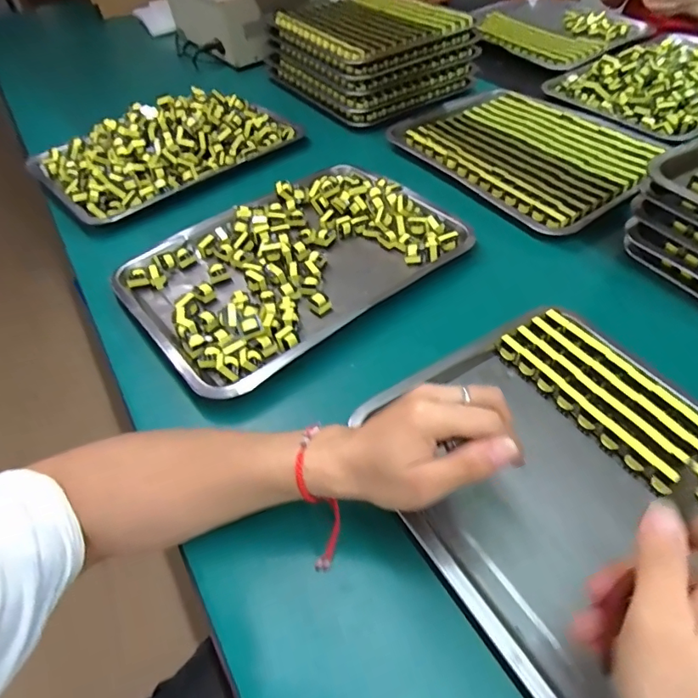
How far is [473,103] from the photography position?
2.792ft

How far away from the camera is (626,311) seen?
59.8 centimetres

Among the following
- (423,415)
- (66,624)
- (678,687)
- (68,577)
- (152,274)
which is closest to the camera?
(678,687)

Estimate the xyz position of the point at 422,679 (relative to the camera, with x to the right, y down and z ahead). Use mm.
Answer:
(49, 218, 324)

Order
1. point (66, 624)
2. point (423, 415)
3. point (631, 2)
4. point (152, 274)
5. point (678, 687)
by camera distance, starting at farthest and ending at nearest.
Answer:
point (631, 2)
point (66, 624)
point (152, 274)
point (423, 415)
point (678, 687)

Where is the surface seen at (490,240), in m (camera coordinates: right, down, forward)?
(0.198, -0.151, 0.672)

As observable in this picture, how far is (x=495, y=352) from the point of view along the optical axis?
19.27 inches

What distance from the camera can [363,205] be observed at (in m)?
0.634

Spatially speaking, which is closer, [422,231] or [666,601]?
[666,601]

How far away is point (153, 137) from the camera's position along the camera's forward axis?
770 mm

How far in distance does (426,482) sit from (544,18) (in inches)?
53.28

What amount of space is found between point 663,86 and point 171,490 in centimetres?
94.2

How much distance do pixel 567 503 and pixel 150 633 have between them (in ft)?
2.345

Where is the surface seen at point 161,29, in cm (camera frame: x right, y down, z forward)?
(-51.7, -88.8, 137.3)

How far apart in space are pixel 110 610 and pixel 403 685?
66.1 centimetres

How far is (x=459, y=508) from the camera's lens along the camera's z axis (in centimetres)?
44.6

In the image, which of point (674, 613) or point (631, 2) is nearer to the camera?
point (674, 613)

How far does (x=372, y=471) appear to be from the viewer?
1.043 feet

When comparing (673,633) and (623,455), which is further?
(623,455)

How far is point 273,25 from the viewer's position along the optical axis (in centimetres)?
100.1

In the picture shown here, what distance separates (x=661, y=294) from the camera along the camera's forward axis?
1.897 ft

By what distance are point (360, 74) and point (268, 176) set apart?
233 millimetres

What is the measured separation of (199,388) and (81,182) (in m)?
0.484
